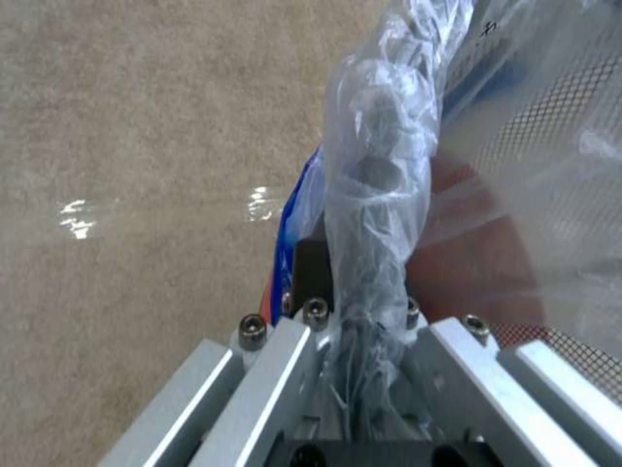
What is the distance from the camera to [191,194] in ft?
1.52

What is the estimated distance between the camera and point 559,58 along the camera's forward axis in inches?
6.00

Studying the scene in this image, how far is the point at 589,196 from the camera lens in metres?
0.17

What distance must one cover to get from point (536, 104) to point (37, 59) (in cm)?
61.5

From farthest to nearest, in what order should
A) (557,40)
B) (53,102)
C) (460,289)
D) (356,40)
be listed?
(356,40), (53,102), (460,289), (557,40)

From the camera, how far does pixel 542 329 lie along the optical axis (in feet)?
0.65

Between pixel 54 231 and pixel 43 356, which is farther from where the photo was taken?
pixel 54 231

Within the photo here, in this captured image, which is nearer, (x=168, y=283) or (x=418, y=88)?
(x=418, y=88)

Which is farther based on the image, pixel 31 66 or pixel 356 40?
pixel 356 40

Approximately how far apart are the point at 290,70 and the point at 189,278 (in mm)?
355

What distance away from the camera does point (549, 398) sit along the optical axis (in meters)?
0.07

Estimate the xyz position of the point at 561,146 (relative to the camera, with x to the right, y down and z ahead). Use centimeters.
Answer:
(13.6, -3.5, 16.9)

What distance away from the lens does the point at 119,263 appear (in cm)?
40.6

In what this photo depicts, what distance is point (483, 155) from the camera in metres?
0.19

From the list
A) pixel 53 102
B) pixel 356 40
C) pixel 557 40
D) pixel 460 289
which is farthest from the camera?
pixel 356 40

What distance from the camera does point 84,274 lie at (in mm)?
389

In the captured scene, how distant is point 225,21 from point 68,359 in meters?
0.49

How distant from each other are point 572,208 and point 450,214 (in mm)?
64

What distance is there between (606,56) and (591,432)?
0.483 ft

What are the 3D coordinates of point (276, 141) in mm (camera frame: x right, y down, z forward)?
(-58, -116, 541)

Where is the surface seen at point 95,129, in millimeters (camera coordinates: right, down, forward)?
(-310, -111, 454)

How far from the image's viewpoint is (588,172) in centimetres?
16.5

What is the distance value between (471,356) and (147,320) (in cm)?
40.5
